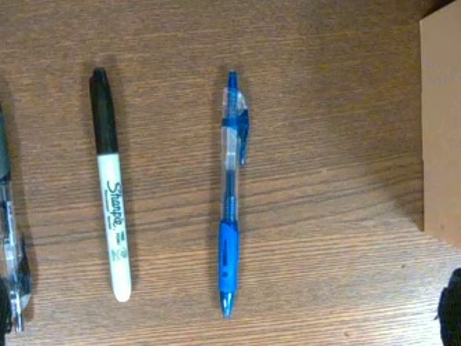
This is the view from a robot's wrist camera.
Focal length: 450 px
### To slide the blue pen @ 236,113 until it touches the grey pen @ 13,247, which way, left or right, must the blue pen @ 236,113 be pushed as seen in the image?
Left

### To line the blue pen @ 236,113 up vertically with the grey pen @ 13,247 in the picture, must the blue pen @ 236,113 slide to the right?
No

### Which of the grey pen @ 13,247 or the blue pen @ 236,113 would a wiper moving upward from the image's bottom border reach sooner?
The grey pen

